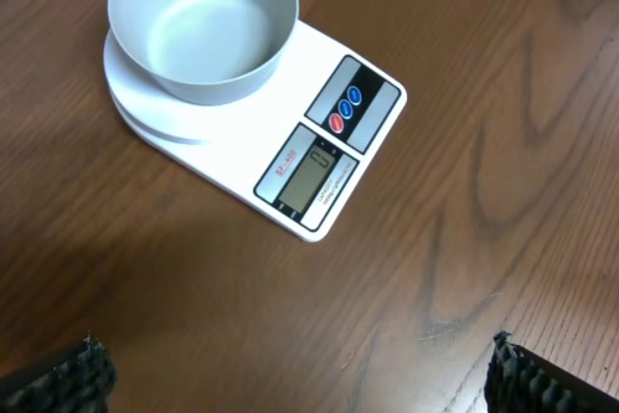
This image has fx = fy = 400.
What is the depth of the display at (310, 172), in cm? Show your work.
Real size ≈ 5.0 cm
Endpoints: (289, 205), (325, 151)
Size in pixels = √((325 − 289)² + (205 − 151)²) = 65 px
Depth = focal length × real size / size in pixels = 400 × 5.0 / 65 = 30.8 cm
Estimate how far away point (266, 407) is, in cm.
27.8
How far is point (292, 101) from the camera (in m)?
0.312
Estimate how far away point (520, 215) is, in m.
0.328
